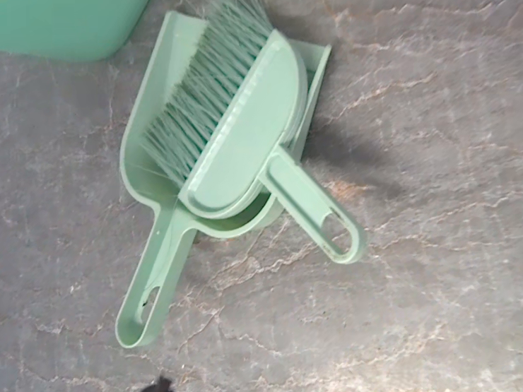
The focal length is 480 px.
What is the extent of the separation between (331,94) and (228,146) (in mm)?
72

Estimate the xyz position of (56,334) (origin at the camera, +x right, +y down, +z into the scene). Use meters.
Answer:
(-0.164, 0.106, 0.470)

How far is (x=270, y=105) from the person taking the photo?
297 mm

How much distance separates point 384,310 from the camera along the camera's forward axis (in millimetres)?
275

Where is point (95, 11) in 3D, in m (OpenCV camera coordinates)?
(-0.113, -0.125, 0.364)

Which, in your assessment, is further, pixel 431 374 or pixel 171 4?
pixel 171 4

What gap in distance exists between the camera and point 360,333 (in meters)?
0.286

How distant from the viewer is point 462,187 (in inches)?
9.57

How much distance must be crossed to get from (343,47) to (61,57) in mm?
224

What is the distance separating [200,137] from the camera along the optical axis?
0.357 m

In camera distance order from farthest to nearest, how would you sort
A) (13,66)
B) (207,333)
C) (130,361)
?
(13,66) → (130,361) → (207,333)

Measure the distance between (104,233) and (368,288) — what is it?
0.782ft

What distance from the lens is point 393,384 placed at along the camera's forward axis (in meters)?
0.273

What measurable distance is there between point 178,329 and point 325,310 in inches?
5.00

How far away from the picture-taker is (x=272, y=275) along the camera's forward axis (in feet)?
1.072

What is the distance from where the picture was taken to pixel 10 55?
51.7 cm

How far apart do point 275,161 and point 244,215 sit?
0.040m

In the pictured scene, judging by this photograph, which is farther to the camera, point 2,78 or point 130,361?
point 2,78

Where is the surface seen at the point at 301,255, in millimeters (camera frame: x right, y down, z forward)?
(28, 35, 312)

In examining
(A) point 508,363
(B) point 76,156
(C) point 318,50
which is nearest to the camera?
(A) point 508,363

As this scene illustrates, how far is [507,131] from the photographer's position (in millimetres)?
226

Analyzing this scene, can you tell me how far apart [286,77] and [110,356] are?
26.2 centimetres
